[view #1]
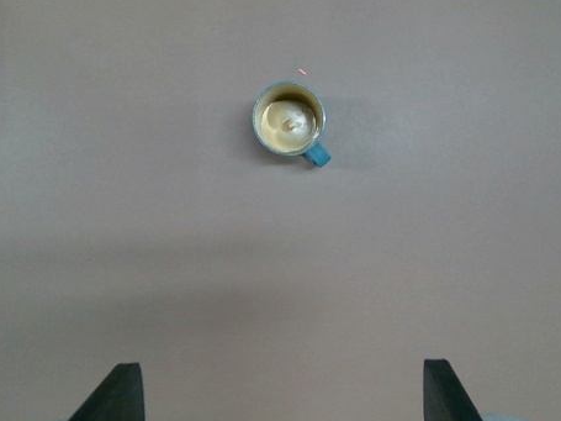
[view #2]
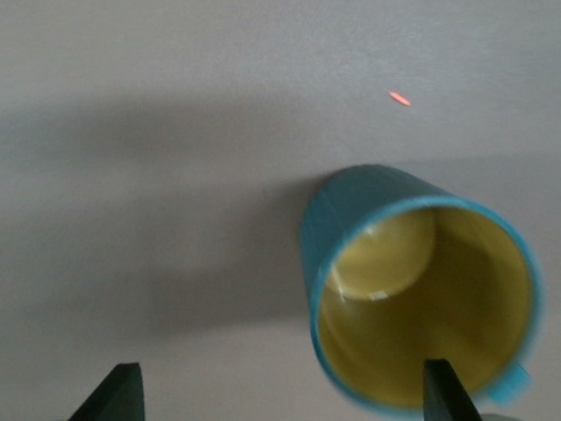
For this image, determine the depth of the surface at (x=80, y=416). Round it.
about 12 centimeters
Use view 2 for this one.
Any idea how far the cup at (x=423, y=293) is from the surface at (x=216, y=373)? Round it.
about 12 centimeters
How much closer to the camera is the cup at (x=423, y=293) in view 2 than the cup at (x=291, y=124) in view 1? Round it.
38 centimeters
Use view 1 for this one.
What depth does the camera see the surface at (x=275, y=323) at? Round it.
about 65 centimeters
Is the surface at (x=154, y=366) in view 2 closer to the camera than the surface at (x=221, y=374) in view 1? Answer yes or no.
yes
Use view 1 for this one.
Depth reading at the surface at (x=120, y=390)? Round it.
about 14 centimeters
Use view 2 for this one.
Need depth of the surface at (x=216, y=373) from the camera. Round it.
about 27 centimeters
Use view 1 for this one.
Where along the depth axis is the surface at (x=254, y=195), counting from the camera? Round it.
about 64 centimeters
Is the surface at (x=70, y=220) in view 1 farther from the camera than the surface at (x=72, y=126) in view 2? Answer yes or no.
yes
